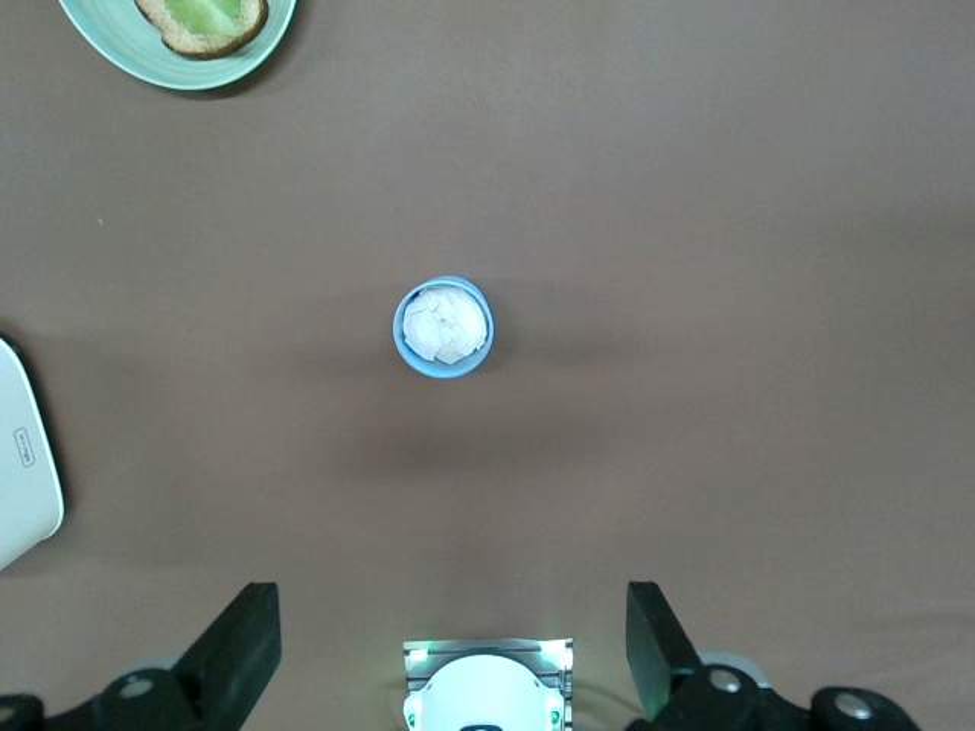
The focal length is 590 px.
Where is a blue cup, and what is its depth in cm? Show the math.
Pixel: (434, 369)
Endpoints: (393, 327), (492, 327)
Apparent span = 492 − 393 = 99 px
Real span ≈ 7.9 cm
Depth = focal length × real span / apparent span = 590 × 7.9 / 99 = 47.1 cm
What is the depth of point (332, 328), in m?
0.569
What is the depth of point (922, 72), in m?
0.504
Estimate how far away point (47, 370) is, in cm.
58.0
